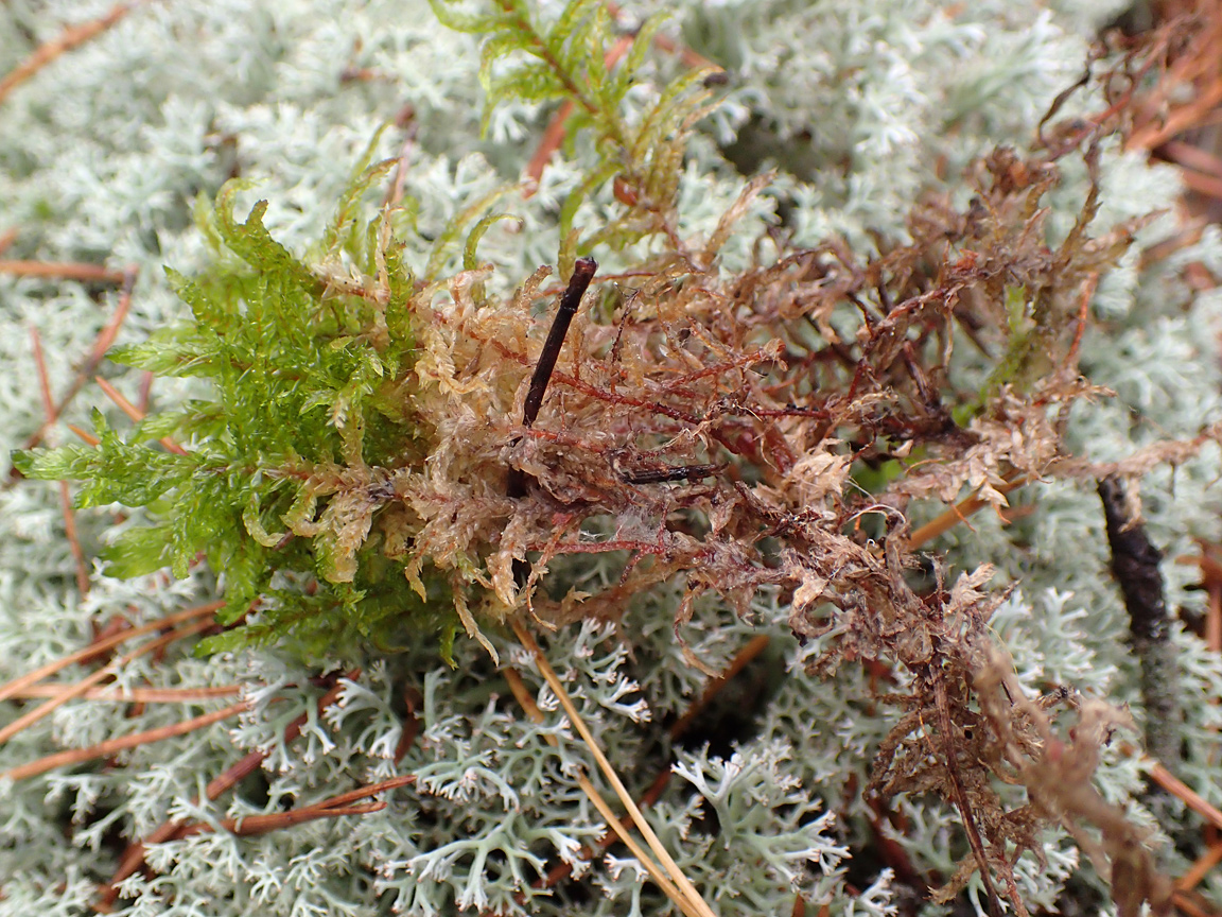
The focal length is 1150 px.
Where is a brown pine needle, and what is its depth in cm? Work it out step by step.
Location: (64, 485)
Opposite edges: (32, 324), (83, 593)
Size in pixels = √((83 − 32)² + (593 − 324)²) = 274 px
True size ≈ 2.4 cm
Distance = focal length × true size ÷ size in pixels = 1150 × 2.4 ÷ 274 = 10.1 cm
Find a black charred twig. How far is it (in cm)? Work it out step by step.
Location: (1146, 619)
Opposite edges: (1116, 477), (1172, 763)
Size in pixels = √((1172 − 1116)² + (763 − 477)²) = 291 px
True size ≈ 2.4 cm
Distance = focal length × true size ÷ size in pixels = 1150 × 2.4 ÷ 291 = 9.5 cm
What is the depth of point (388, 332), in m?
0.080
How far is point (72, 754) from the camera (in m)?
0.096
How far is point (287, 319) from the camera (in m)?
0.080
